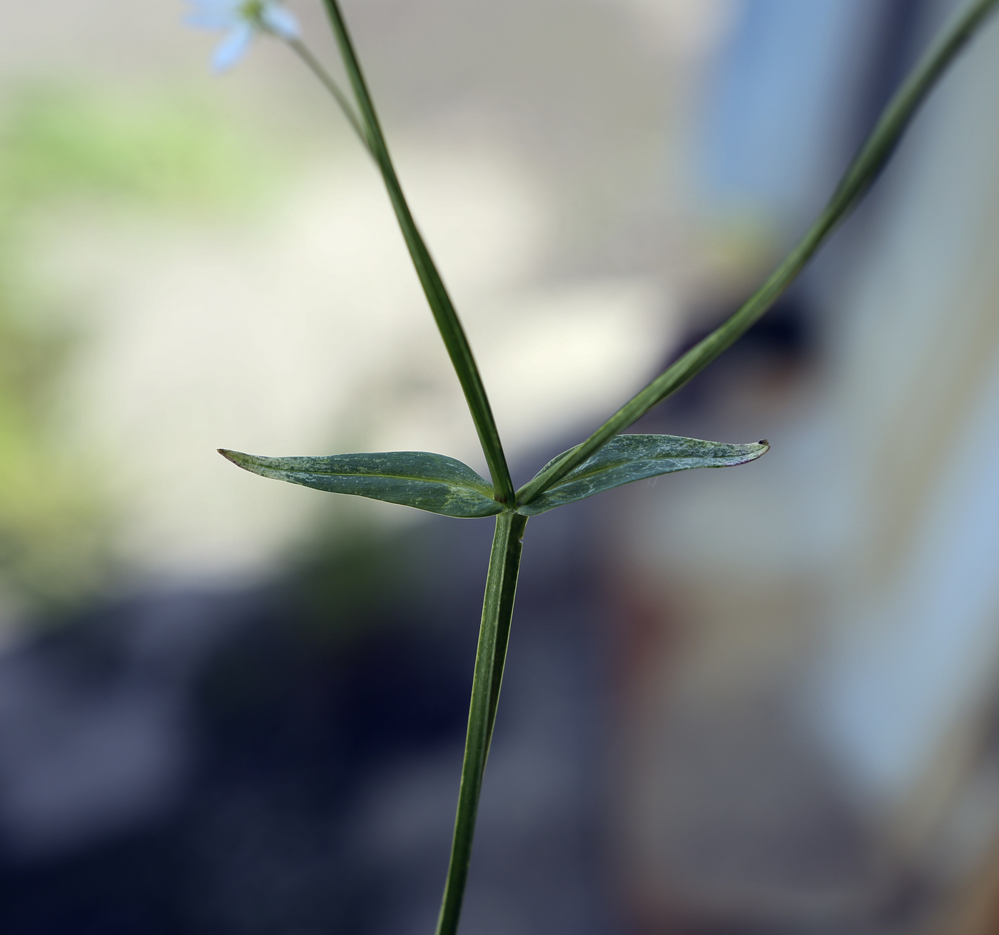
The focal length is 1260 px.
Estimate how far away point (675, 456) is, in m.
0.10
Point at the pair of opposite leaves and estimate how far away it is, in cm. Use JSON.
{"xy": [474, 490], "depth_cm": 9.8}
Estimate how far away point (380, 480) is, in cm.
9.7
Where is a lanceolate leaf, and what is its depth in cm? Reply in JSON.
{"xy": [384, 479], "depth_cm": 9.7}
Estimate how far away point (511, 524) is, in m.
0.09
